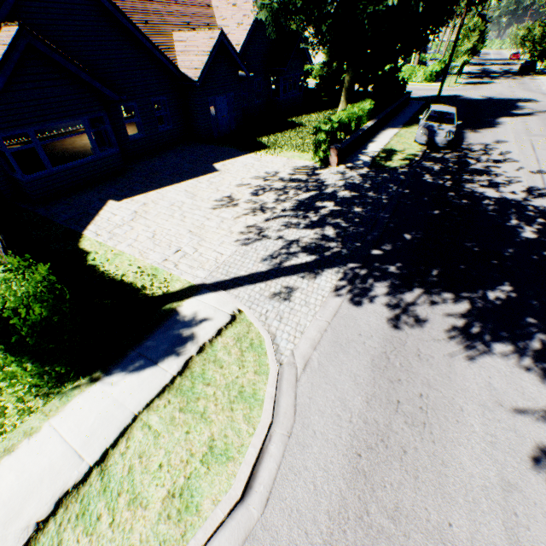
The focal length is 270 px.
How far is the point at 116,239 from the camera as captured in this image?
8898 mm

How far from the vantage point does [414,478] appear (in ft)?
12.9

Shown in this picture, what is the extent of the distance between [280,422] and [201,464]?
1.32 meters

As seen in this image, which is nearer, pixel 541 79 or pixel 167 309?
pixel 167 309

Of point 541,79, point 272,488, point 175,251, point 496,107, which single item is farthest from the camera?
point 541,79

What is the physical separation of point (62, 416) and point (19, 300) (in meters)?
2.15

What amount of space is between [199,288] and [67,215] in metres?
7.13

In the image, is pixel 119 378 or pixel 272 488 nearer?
pixel 272 488

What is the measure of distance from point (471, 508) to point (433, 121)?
58.6 feet

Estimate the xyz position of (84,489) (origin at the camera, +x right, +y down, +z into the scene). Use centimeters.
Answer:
(-264, 304, 383)

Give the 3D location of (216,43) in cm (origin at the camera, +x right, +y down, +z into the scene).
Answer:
(-313, -1263, 1505)

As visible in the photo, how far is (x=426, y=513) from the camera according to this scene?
3.65 m

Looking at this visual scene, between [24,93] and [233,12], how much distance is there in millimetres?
16837

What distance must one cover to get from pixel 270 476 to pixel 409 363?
3.22 m

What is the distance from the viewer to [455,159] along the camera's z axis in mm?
14086

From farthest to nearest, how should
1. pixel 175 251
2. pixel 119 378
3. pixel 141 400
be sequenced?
pixel 175 251 → pixel 119 378 → pixel 141 400

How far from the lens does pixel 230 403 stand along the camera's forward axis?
15.4 feet

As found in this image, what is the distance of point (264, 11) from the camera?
54.5 feet

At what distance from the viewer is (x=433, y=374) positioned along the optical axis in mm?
5121

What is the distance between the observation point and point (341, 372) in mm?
5191

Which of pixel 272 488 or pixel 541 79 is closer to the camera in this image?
pixel 272 488

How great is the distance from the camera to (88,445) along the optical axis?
4.25 m

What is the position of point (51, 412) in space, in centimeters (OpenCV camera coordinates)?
(-376, 237, 464)
